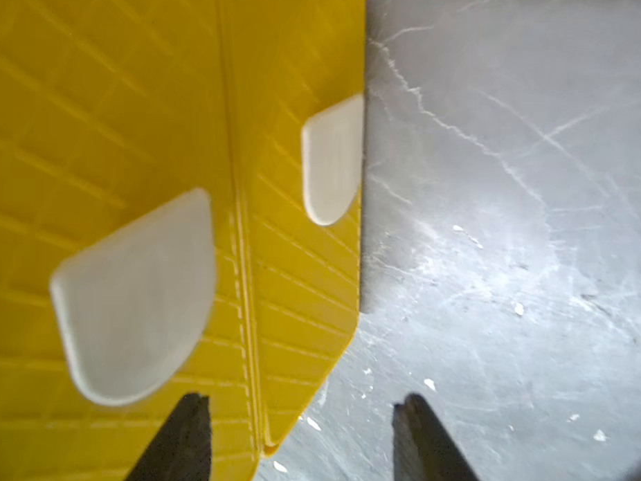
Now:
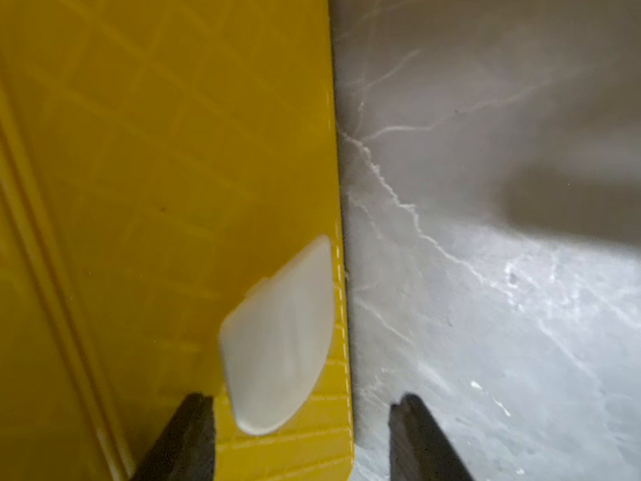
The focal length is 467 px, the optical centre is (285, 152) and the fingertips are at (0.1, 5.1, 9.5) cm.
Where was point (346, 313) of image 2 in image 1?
[361, 187]
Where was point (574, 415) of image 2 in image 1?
[527, 235]
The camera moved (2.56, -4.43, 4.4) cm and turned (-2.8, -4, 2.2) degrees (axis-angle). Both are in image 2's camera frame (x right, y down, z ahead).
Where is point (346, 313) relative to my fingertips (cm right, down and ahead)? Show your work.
In image 1: (361, 187)
Lens distortion: small
Without the rotation = (361, 187) rotated by (2.8, 4, -2.2) degrees = (396, 161)
Shift in y = 161 - 313 = -152 px
Pixels from centre = 161 - 152 = 9 px
Depth = (focal length * move down - pixels from centre * move ahead) / shift = (467 * (-4.43) - 9 * 4.4) / (-152) = (-2068.81 - 39.6) / (-152) = -2108.41 / (-152) = 13.9 cm
Right of the camera ≈ 1.8 cm
Down from the camera ≈ 4.5 cm
From the fingertips = (right, down, depth) - fingertips = (1.8, 4.5, 13.9) - (0.1, 5.1, 9.5) = (1.7, -0.6, 4.4) cm
Would the fingertips close on that exact spot? no
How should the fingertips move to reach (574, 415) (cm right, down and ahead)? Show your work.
In image 1: (527, 235)
Lens distortion: small
Without the rotation = (527, 235) rotated by (2.8, 4, -2.2) degrees = (571, 204)
Shift in y = 204 - 415 = -211 px
Pixels from centre = 204 - 152 = 52 px
Depth = (focal length * move down - pixels from centre * move ahead) / shift = (467 * (-4.43) - 52 * 4.4) / (-211) = (-2068.81 - 228.8) / (-211) = -2297.61 / (-211) = 10.9 cm
Right of the camera ≈ 6.8 cm
Down from the camera ≈ 5.7 cm
From the fingertips = (right, down, depth) - fingertips = (6.8, 5.7, 10.9) - (0.1, 5.1, 9.5) = (6.7, 0.6, 1.4) cm
Would the fingertips close on that exact spot? no
